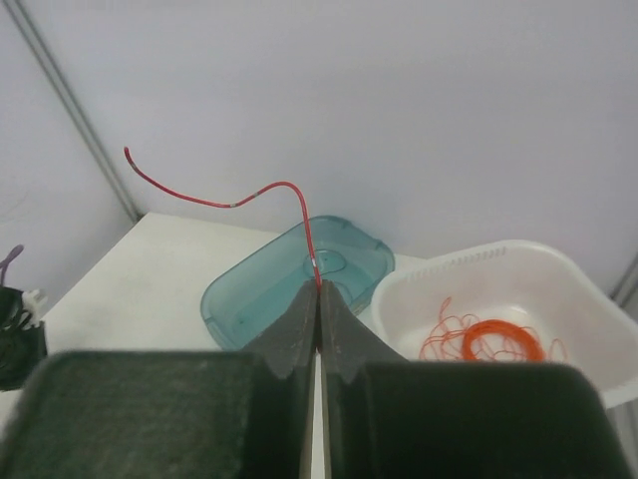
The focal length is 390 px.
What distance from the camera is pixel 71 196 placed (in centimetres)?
96.1

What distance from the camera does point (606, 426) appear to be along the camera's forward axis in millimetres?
30

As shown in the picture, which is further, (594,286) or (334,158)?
(334,158)

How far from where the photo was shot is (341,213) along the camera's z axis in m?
0.87

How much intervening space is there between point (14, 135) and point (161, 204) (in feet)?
1.17

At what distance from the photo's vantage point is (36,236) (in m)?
0.90

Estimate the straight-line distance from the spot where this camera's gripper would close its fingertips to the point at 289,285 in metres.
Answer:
0.71

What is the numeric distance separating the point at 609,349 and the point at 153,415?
2.338 feet

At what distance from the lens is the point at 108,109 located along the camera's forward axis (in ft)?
2.94

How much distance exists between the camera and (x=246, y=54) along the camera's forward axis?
0.69 m

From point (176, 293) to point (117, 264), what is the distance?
21.9cm

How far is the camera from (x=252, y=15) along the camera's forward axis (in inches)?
24.95

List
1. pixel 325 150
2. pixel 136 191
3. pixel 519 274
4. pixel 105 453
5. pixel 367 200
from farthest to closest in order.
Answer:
pixel 136 191
pixel 367 200
pixel 325 150
pixel 519 274
pixel 105 453

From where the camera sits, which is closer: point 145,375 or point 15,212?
point 145,375

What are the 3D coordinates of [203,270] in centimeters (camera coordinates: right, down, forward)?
(-27.7, 6.2, 92.5)

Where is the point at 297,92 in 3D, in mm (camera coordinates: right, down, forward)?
(-41, -275, 702)

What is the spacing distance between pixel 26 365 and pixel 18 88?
578 millimetres

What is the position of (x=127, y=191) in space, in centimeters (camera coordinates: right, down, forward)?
(-54.4, -15.1, 109.0)

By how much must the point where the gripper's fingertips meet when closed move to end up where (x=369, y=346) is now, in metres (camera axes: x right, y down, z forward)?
(0.012, 0.004, -0.067)

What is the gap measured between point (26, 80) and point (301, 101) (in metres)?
0.60

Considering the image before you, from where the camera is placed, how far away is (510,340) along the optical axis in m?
0.70

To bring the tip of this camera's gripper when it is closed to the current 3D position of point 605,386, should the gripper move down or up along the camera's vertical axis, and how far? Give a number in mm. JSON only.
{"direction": "down", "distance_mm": 185}

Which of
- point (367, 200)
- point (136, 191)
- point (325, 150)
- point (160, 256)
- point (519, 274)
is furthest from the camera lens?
point (136, 191)

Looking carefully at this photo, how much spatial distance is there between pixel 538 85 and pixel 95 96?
90.1cm

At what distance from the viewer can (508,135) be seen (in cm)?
62.3

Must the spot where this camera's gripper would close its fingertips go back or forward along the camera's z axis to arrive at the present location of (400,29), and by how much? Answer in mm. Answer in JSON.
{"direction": "forward", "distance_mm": 424}

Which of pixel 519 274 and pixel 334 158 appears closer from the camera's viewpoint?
pixel 519 274
